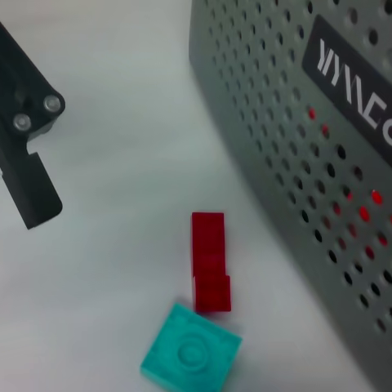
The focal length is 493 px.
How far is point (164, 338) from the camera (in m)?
0.205
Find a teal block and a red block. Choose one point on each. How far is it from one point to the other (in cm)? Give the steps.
Teal block: at (192, 359), depth: about 20.3 cm
Red block: at (211, 261), depth: about 22.6 cm
Gap across the image: about 3.8 cm
Depth gap = 22.6 - 20.3 = 2.3 cm
Straight-line distance = sqrt(gap across the image^2 + depth gap^2) = sqrt(3.8^2 + 2.3^2) = 4.4 cm
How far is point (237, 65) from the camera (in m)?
0.231
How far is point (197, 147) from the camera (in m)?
0.279
